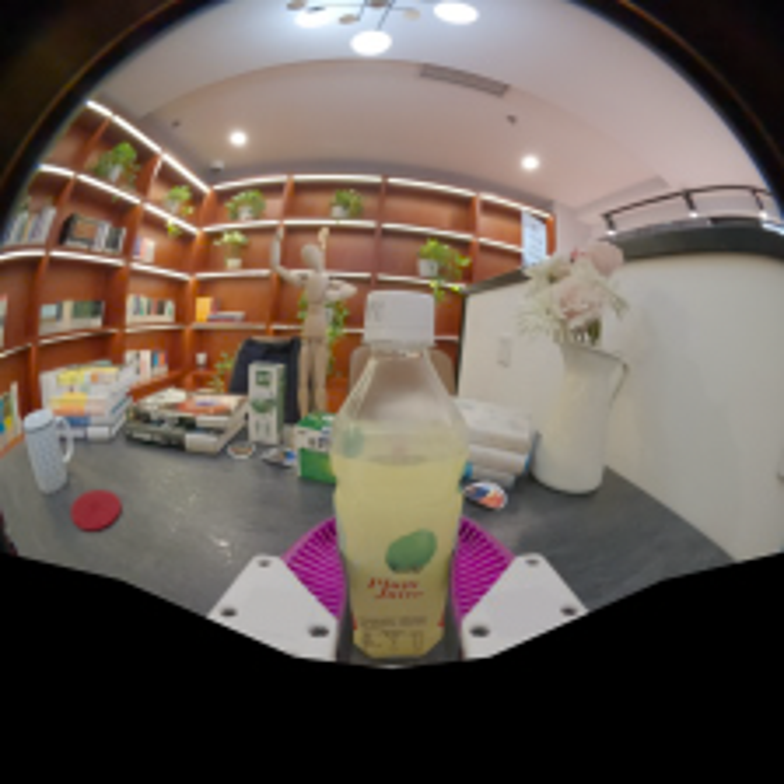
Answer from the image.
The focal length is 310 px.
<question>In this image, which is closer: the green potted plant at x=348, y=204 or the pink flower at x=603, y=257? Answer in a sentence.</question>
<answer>I'd say the pink flower.</answer>
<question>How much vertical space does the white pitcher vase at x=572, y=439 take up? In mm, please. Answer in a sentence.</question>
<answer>It stands 202 mm high.</answer>
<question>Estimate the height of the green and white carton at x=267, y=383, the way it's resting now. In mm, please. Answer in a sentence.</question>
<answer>It's 124 mm tall.</answer>
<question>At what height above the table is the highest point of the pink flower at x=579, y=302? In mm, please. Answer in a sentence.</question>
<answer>Its top is 293 mm up.</answer>
